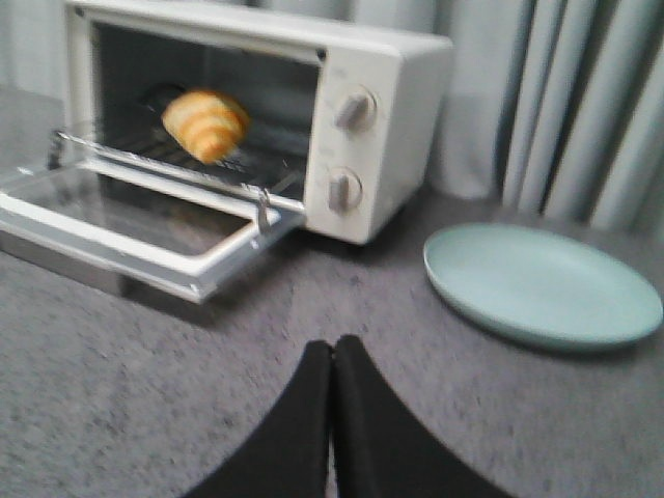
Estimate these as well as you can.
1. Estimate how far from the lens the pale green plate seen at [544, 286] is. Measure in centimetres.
About 48.4 cm from the camera.
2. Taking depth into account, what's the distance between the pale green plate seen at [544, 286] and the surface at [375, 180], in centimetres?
Just about 19.3 cm.
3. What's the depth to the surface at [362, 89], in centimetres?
42.5 cm from the camera.
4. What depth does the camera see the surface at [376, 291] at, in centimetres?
Somewhere near 44.7 cm.
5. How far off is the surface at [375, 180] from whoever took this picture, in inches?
Somewhere near 17.6 in.
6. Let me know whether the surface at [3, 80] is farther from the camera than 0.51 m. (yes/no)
Yes
